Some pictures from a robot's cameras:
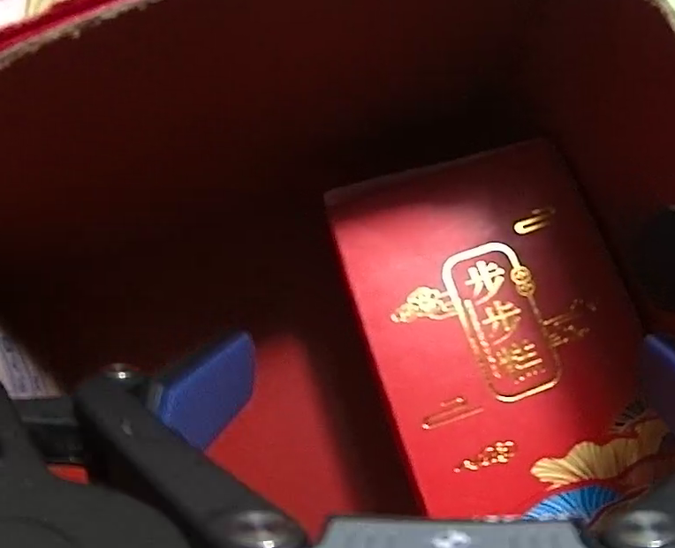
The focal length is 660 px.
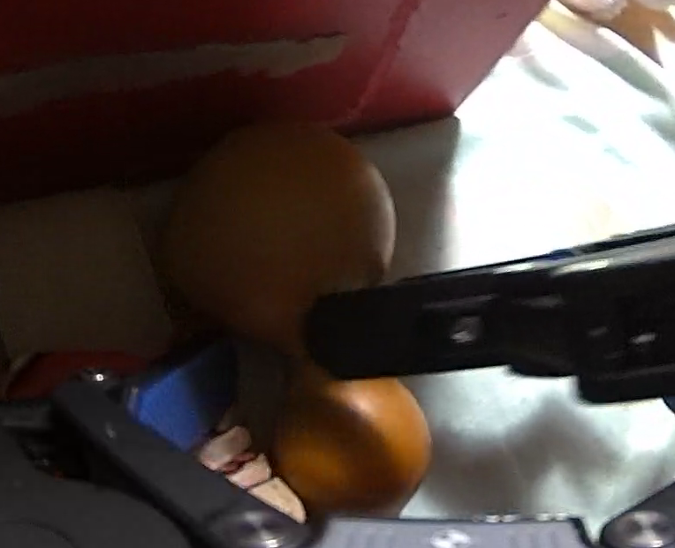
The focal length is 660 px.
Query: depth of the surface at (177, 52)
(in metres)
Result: 0.132 meters.
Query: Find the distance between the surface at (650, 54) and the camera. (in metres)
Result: 0.275 meters.
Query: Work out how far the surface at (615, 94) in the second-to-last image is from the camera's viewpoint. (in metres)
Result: 0.157 meters.
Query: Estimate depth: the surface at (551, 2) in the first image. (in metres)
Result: 0.169 meters.
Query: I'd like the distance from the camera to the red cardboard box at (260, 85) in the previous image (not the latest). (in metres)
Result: 0.177 meters.
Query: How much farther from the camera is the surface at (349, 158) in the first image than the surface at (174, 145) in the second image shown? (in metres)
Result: 0.050 meters.
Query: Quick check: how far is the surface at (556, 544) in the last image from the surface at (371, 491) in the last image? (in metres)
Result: 0.083 meters.
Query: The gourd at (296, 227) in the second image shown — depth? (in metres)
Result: 0.142 meters.
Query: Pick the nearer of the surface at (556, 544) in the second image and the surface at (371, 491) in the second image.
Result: The surface at (556, 544) in the second image.
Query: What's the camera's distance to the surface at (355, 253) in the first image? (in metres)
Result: 0.200 meters.
